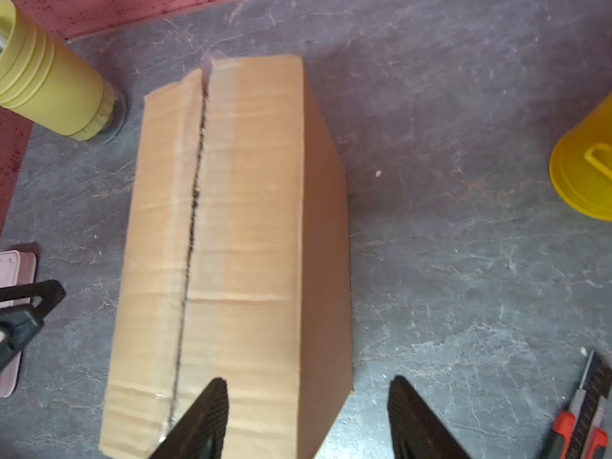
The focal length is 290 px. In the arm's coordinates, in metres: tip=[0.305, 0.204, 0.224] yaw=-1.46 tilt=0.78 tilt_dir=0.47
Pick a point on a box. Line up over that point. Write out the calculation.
Box: pixel (234, 301)
Going straight down, the gripper lands at: (371, 338)
Gap right in the image ~ -0.055 m
Gap up in the image ~ 0.031 m
Image right, in the arm's axes = (cos(yaw), sin(yaw)) = (cos(-1.46), sin(-1.46)) = (0.111, -0.994)
Image up, in the arm's axes = (-sin(yaw), cos(yaw)) = (0.994, 0.111)
Move = gap right * image right + gap up * image up = -0.055 * (0.111, -0.994) + 0.031 * (0.994, 0.111) = (0.025, 0.058) m
Target = tip + move = (0.305, 0.204) + (0.025, 0.058) = (0.330, 0.262) m
Length of the move = sqrt(0.025**2 + 0.058**2) = 0.063 m
Already lined up (within 0.02 m)? 0.063 >= 0.02, so no
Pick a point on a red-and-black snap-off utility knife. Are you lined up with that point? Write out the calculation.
Red-and-black snap-off utility knife: pixel (579, 441)
Going straight down, the gripper lands at: (371, 338)
Gap right in the image ~ 0.155 m
Gap up in the image ~ -0.069 m
Image right, in the arm's axes = (cos(yaw), sin(yaw)) = (cos(-1.46), sin(-1.46)) = (0.111, -0.994)
Image up, in the arm's axes = (-sin(yaw), cos(yaw)) = (0.994, 0.111)
Move = gap right * image right + gap up * image up = 0.155 * (0.111, -0.994) + (-0.069) * (0.994, 0.111) = (-0.051, -0.162) m
Target = tip + move = (0.305, 0.204) + (-0.051, -0.162) = (0.254, 0.042) m
Length of the move = sqrt((-0.051)**2 + (-0.162)**2) = 0.170 m
Lined up (within 0.02 m)? 0.170 >= 0.02, so no
